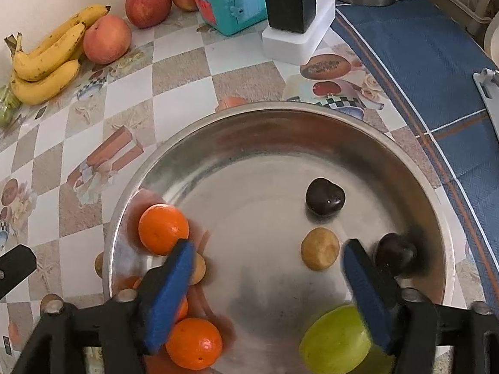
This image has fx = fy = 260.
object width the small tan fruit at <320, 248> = 2.8 centimetres
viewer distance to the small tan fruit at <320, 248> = 15.6 centimetres
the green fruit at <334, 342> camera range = 12.0 centimetres
